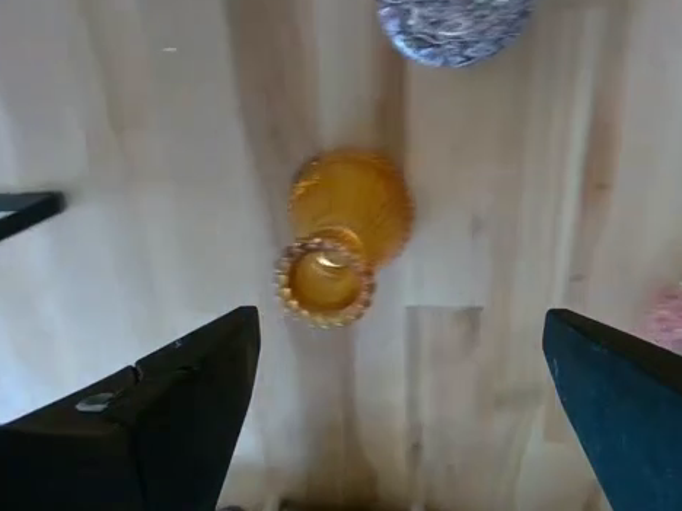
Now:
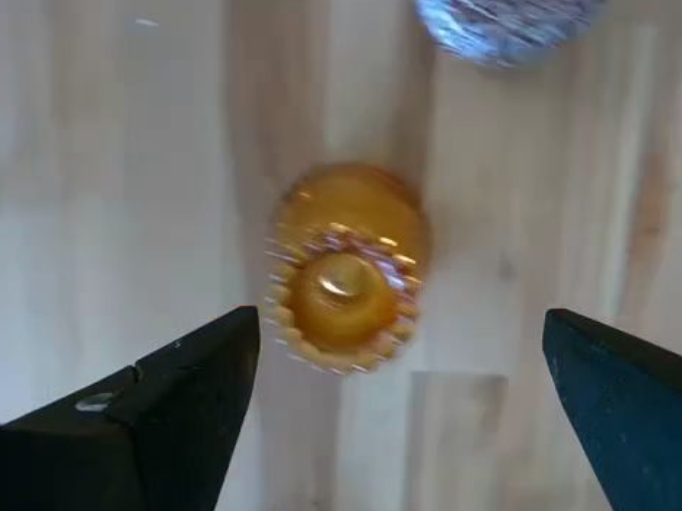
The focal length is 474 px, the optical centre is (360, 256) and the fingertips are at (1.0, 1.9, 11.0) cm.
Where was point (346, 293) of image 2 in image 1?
[335, 265]
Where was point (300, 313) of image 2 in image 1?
[297, 290]
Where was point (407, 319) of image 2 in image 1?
[366, 292]
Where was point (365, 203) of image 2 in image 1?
[353, 186]
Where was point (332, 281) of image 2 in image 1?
[324, 258]
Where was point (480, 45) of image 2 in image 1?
[430, 62]
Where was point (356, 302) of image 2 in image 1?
[341, 272]
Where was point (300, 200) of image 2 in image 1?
[309, 183]
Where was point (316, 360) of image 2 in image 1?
[313, 321]
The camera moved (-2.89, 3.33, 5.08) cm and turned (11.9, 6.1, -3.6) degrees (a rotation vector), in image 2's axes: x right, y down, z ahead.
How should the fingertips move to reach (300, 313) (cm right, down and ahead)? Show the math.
Match in image 1: (297, 290)
Lens distortion: small
Without the rotation = (297, 290) rotated by (-11.9, -6.1, 3.6) degrees = (236, 388)
Disparity in y = 388 - 313 = 75 px
Pixels from centre = 388 - 256 = 132 px
Depth = (focal length × move down - pixels from centre × move ahead) / disparity = (474 × 3.33 - 132 × 5.08) / 75 = (1578.42 - 670.56) / 75 = 907.86 / 75 = 12.1 cm
Right of the camera = (x - centre x) × depth / focal length = (300 - 360) × 12.1 / 474 = -1.5 cm
Down from the camera = (y - centre y) × depth / focal length = (313 - 256) × 12.1 / 474 = 1.5 cm
From the fingertips = (right, down, depth) - fingertips = (-1.5, 1.5, 12.1) - (1.0, 1.9, 11.0) = (-2.5, -0.4, 1.1) cm
If I closed now, would that point be between the fingertips? maybe
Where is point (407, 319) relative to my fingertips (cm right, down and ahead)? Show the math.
Match in image 1: (366, 292)
Lens distortion: small
Without the rotation = (366, 292) rotated by (-11.9, -6.1, 3.6) degrees = (309, 393)
Disparity in x = 309 - 407 = -98 px
Pixels from centre = 309 - 360 = -51 px
Depth = (focal length × move right - pixels from centre × move ahead) / disparity = (474 × (-2.89) - (-51) × 5.08) / (-98) = (-1369.86 - (-259.08)) / (-98) = -1110.78 / (-98) = 11.3 cm
Right of the camera = (x - centre x) × depth / focal length = (407 - 360) × 11.3 / 474 = 1.1 cm
Down from the camera = (y - centre y) × depth / focal length = (319 - 256) × 11.3 / 474 = 1.5 cm
From the fingertips = (right, down, depth) - fingertips = (1.1, 1.5, 11.3) - (1.0, 1.9, 11.0) = (0.1, -0.4, 0.3) cm
If I closed now, would that point be between the fingertips? yes
